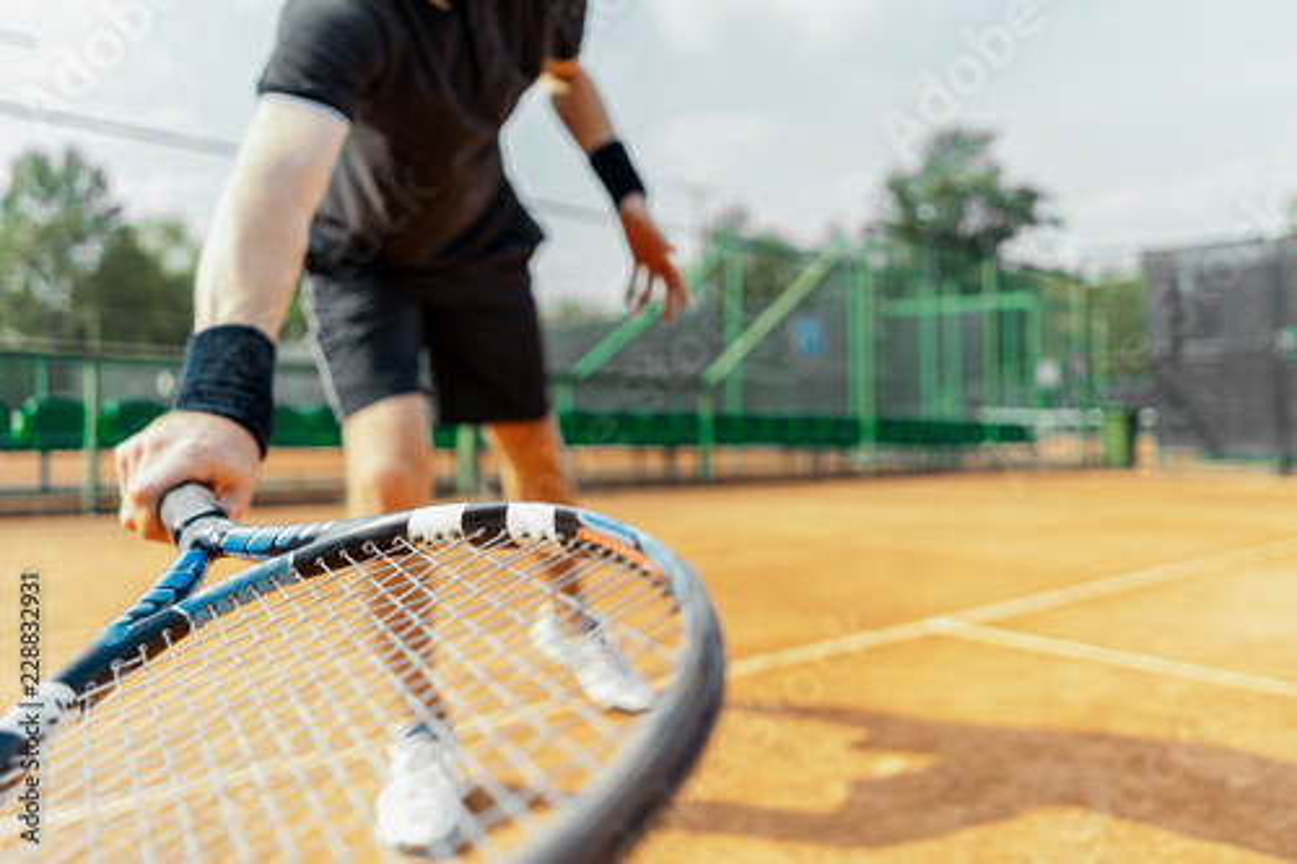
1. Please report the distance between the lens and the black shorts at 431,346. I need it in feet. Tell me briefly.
Maybe 7.9 feet.
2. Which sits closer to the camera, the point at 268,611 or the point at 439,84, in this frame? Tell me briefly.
Closer: the point at 268,611
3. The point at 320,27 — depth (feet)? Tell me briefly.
Close to 5.4 feet.
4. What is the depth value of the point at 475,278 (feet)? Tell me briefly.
The point at 475,278 sits about 7.7 feet away.
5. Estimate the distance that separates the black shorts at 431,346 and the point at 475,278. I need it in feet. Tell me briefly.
Somewhere around 0.5 feet.
